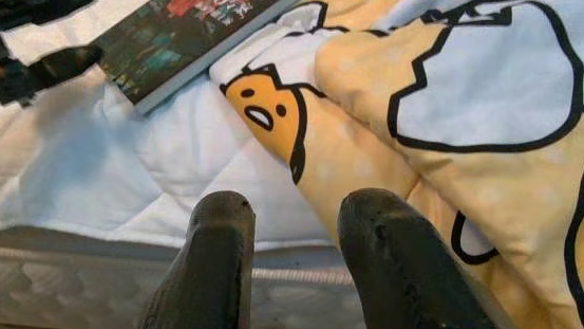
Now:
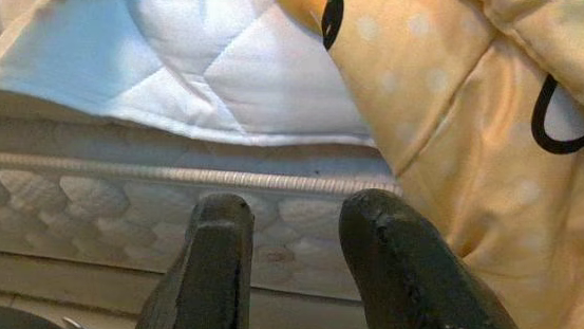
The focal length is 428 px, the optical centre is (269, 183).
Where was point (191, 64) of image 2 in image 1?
[188, 189]
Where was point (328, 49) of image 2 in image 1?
[296, 184]
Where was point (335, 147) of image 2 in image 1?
[309, 248]
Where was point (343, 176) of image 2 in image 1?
[318, 269]
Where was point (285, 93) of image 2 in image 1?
[266, 209]
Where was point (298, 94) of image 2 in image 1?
[276, 210]
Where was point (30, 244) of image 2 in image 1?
[45, 320]
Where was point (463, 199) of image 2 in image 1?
hidden
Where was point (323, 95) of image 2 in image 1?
[296, 211]
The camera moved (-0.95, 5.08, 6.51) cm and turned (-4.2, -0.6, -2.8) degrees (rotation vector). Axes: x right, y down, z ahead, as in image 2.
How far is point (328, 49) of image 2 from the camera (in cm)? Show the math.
Match in image 1: (296, 184)
Lens distortion: small
Corrected for the turn = (296, 184) rotated by (4.2, 0.6, 2.8) degrees = (301, 154)
Parallax in y = 154 - 49 = 105 px
Pixels from centre = 154 - 183 = -29 px
Depth = (focal length × move down - pixels from centre × move ahead) / parallax = (428 × 5.08 - (-29) × 6.51) / 105 = (2174.24 - (-188.79)) / 105 = 2363.03 / 105 = 22.5 cm
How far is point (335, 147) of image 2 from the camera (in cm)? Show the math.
Match in image 1: (309, 248)
Lens distortion: small
Corrected for the turn = (309, 248) rotated by (4.2, 0.6, 2.8) degrees = (311, 218)
Parallax in y = 218 - 147 = 71 px
Pixels from centre = 218 - 183 = 35 px
Depth = (focal length × move down - pixels from centre × move ahead) / parallax = (428 × 5.08 - 35 × 6.51) / 71 = (2174.24 - 227.85) / 71 = 1946.39 / 71 = 27.4 cm
